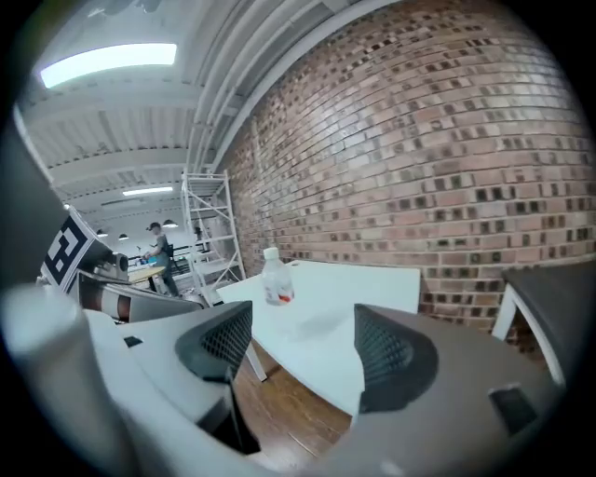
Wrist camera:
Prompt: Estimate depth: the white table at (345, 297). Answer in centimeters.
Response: About 45.2 cm.

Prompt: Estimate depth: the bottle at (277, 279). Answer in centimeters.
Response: About 28.5 cm.

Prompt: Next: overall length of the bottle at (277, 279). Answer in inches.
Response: Maybe 5.0 in.

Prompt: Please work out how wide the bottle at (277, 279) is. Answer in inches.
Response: 2.5 in

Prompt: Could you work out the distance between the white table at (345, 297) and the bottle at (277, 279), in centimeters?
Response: They're about 29.1 cm apart.

